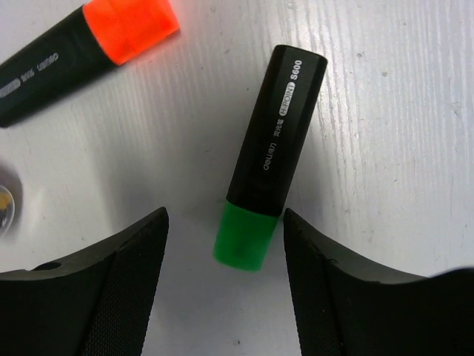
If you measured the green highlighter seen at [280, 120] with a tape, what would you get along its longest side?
About 10.5 cm.
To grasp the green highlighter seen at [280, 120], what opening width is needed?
About 2.6 cm.
